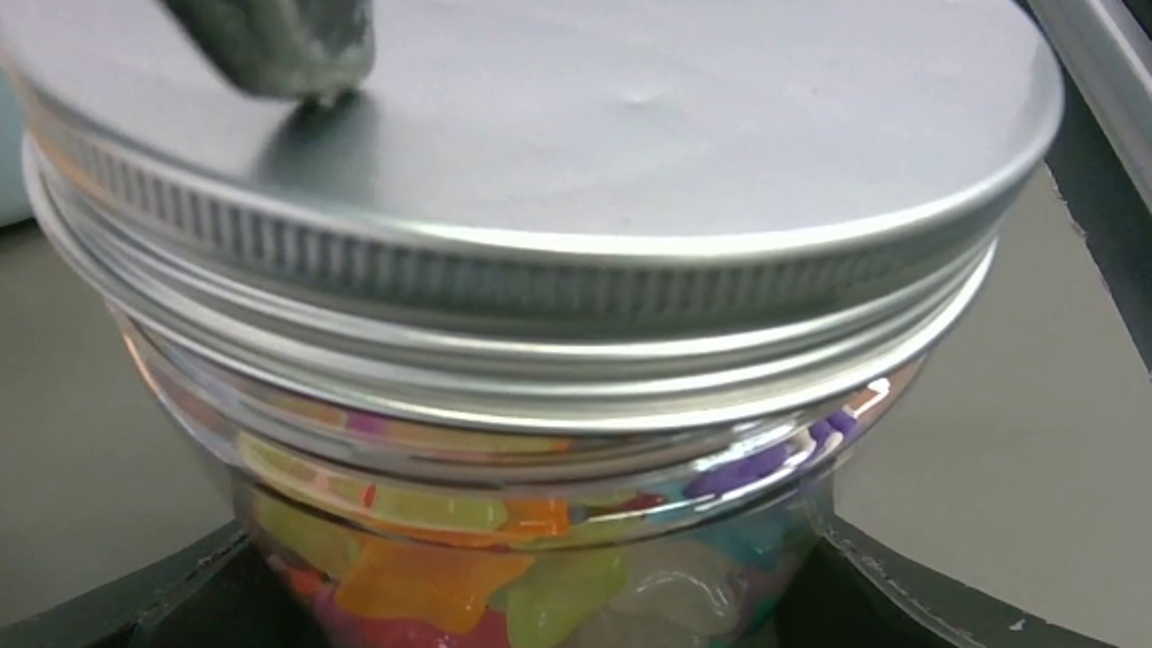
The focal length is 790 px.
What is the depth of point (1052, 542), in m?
0.150
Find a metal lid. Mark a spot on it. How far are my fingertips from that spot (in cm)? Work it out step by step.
Where the fingertips would meet: at (536, 513), depth ≈ 14.9 cm
Metal lid: at (648, 178), depth ≈ 4.7 cm
Ahead = object depth - fingertip depth = 4.7 - 14.9 = -10.2 cm
Right of the fingertips ≈ 0.6 cm
Down from the fingertips ≈ -3.3 cm
Total distance = √(ahead² + right² + down²) = √((-10.2)² + 0.6² + (-3.3)²) = 10.7 cm
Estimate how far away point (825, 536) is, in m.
0.117
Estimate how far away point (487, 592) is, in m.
0.075
